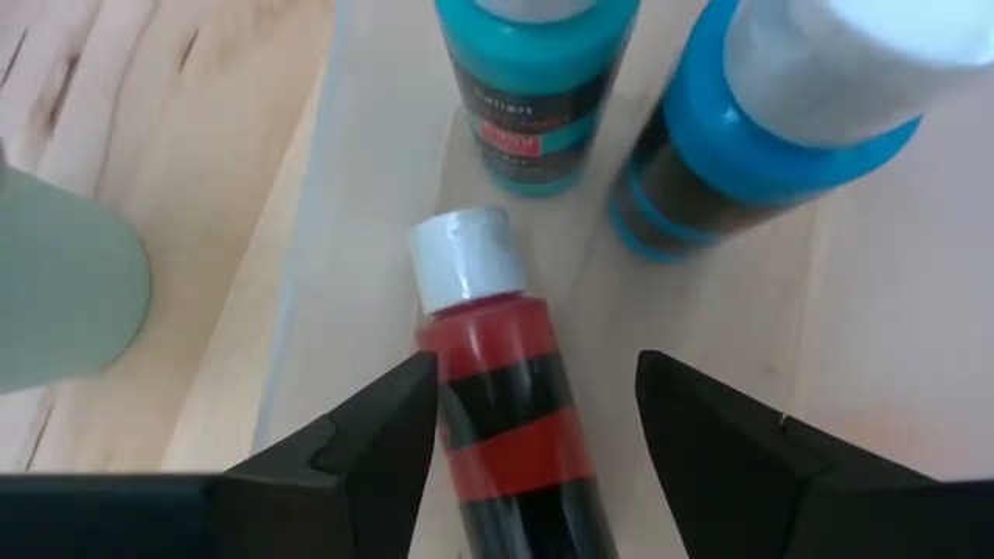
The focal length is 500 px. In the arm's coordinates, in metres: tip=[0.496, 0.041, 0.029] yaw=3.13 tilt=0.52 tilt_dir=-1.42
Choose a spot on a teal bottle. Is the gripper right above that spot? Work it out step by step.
Teal bottle: pixel (528, 78)
Going straight down, the gripper lands at: (547, 371)
Gap right in the picture ≈ -0.002 m
Gap up in the picture ≈ 0.045 m
Picture right, in the arm's axes = (cos(yaw), sin(yaw)) = (cos(3.13), sin(3.13)) = (-1.000, 0.012)
Picture up, in the arm's axes = (-sin(yaw), cos(yaw)) = (-0.012, -1.000)
Move = gap right × picture right + gap up × picture up = -0.002 × (-1.000, 0.012) + 0.045 × (-0.012, -1.000) = (0.001, -0.045) m
New position = tip + move = (0.496, 0.041) + (0.001, -0.045) = (0.497, -0.004) m
Distance to move = √(0.001² + (-0.045)²) = 0.045 m
Lined up (within 0.02 m)? 0.045 ≥ 0.02, so no
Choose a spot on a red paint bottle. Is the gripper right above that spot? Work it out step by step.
Red paint bottle: pixel (494, 407)
Going straight down, the gripper lands at: (547, 371)
Gap right in the picture ≈ -0.012 m
Gap up in the picture ≈ -0.007 m
Picture right, in the arm's axes = (cos(yaw), sin(yaw)) = (cos(3.13), sin(3.13)) = (-1.000, 0.012)
Picture up, in the arm's axes = (-sin(yaw), cos(yaw)) = (-0.012, -1.000)
Move = gap right × picture right + gap up × picture up = -0.012 × (-1.000, 0.012) + (-0.007) × (-0.012, -1.000) = (0.012, 0.007) m
New position = tip + move = (0.496, 0.041) + (0.012, 0.007) = (0.508, 0.048) m
Distance to move = √(0.012² + 0.007²) = 0.014 m
Lined up (within 0.02 m)? 0.014 < 0.02, so yes
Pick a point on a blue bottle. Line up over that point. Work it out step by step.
Blue bottle: pixel (777, 124)
Going straight down, the gripper lands at: (547, 371)
Gap right in the picture ≈ 0.030 m
Gap up in the picture ≈ 0.031 m
Picture right, in the arm's axes = (cos(yaw), sin(yaw)) = (cos(3.13), sin(3.13)) = (-1.000, 0.012)
Picture up, in the arm's axes = (-sin(yaw), cos(yaw)) = (-0.012, -1.000)
Move = gap right × picture right + gap up × picture up = 0.030 × (-1.000, 0.012) + 0.031 × (-0.012, -1.000) = (-0.030, -0.031) m
New position = tip + move = (0.496, 0.041) + (-0.030, -0.031) = (0.466, 0.010) m
Distance to move = √((-0.030)² + (-0.031)²) = 0.043 m
Lined up before moving (within 0.02 m)? 0.043 ≥ 0.02, so no
